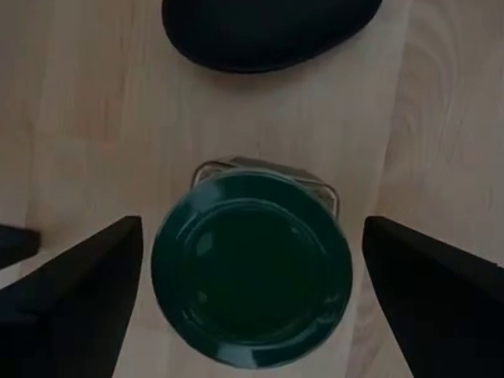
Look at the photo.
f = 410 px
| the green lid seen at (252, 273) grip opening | 43 millimetres |
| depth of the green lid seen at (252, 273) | 86 millimetres |
